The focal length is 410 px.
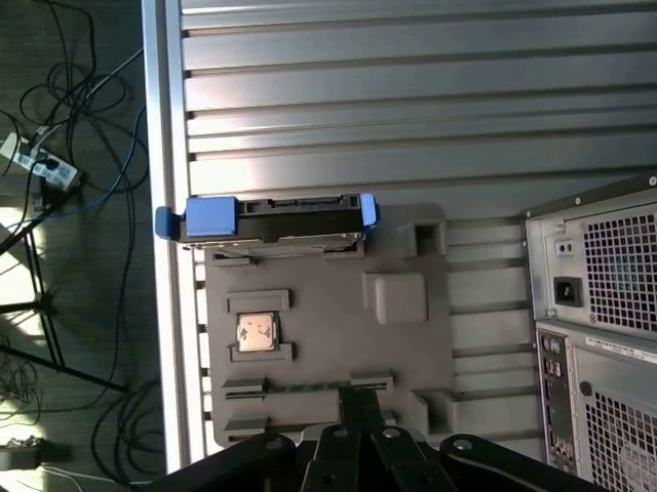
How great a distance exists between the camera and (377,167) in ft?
1.250

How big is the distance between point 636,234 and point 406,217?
173 millimetres

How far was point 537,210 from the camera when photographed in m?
0.349

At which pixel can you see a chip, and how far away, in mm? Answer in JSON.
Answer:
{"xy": [256, 330], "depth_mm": 357}

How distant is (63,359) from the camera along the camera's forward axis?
3.710 feet

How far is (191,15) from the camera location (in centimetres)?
38.4

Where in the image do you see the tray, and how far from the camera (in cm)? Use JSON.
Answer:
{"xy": [411, 349], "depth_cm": 36.8}

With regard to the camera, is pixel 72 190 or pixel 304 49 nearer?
pixel 304 49

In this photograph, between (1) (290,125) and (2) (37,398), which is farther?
(2) (37,398)

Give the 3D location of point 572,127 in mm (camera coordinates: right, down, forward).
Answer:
(234, -119, 386)

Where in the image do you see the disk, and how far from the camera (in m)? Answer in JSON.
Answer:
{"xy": [274, 220], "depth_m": 0.222}

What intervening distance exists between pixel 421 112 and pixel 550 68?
0.442 feet

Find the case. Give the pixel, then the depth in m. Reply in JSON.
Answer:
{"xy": [605, 309], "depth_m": 0.298}

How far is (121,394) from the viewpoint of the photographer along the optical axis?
46.74 inches

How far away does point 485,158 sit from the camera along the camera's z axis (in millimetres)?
383

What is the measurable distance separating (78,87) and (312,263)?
4.047 feet

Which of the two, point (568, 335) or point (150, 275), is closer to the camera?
point (568, 335)

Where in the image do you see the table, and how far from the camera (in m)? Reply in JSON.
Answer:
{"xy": [411, 104], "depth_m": 0.384}

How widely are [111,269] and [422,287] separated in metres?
1.194

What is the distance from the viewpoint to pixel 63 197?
118.5cm

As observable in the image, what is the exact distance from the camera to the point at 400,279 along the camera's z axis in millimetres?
231

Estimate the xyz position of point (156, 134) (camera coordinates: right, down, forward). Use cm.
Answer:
(-16.1, -10.9, 37.8)
